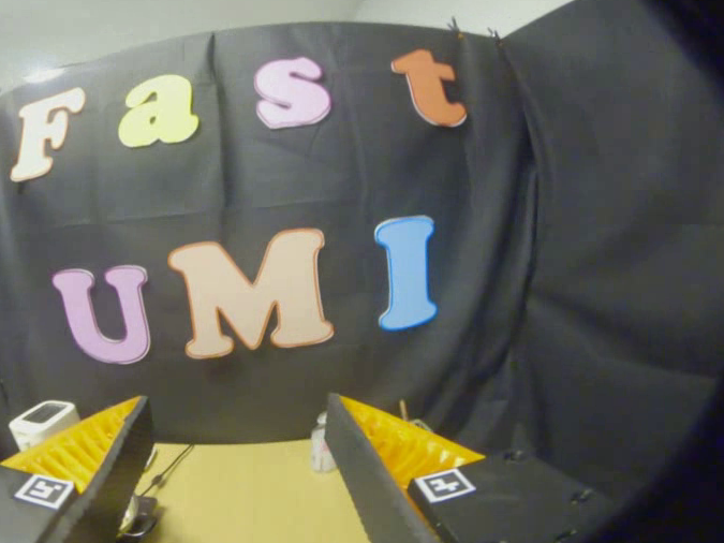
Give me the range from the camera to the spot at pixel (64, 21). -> Depth: 0.72 m.
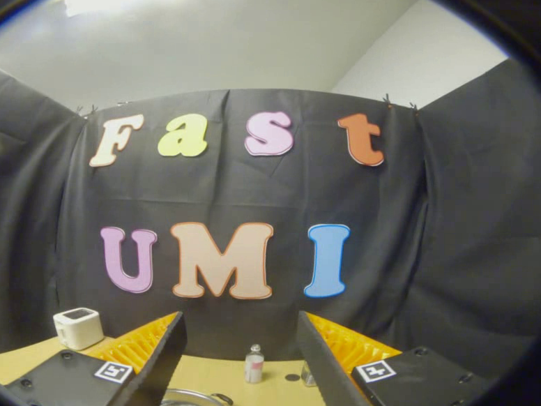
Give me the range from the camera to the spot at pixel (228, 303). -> Depth: 0.73 m.
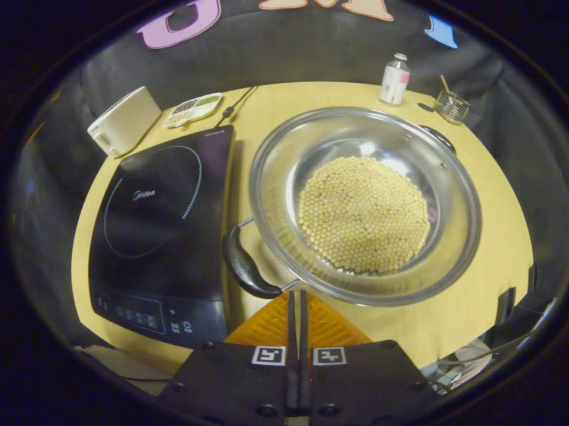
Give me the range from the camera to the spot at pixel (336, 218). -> Depth: 0.23 m.
